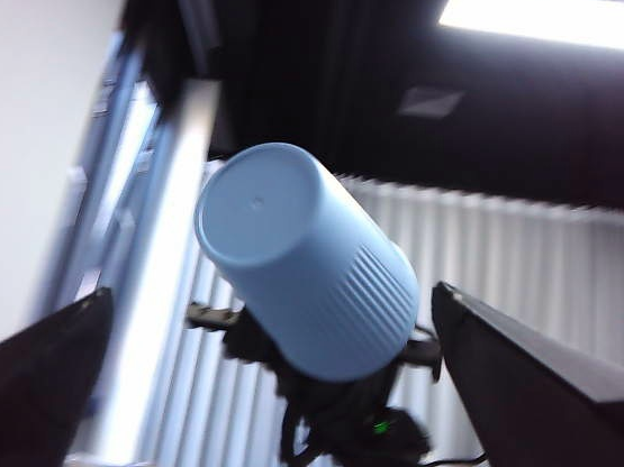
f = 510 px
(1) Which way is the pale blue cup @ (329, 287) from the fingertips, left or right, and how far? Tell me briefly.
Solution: Roughly 20 millimeters right.
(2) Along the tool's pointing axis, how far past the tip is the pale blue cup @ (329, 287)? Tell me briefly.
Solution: It's 38 millimeters.
